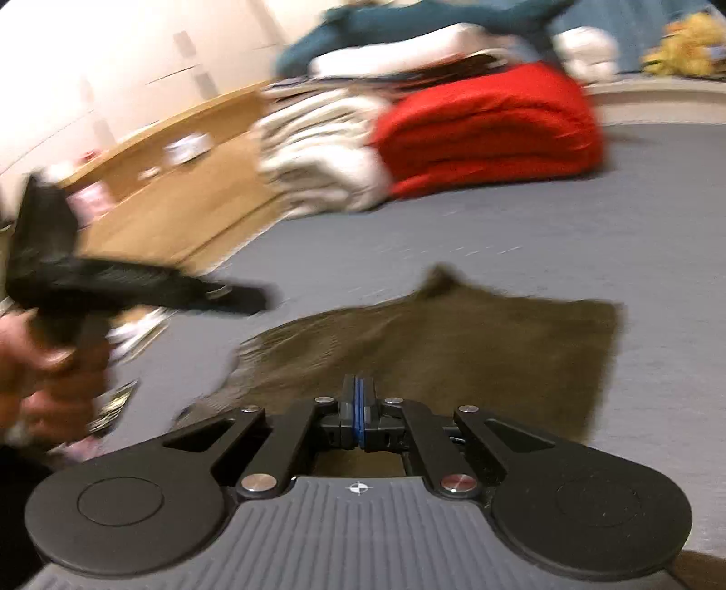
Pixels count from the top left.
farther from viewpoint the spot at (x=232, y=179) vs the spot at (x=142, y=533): The spot at (x=232, y=179).
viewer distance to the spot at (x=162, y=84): 106 cm.
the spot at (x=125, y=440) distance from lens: 52 cm.
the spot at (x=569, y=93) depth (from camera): 56 cm.
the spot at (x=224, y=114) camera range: 114 cm.
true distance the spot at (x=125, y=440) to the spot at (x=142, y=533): 68 cm.
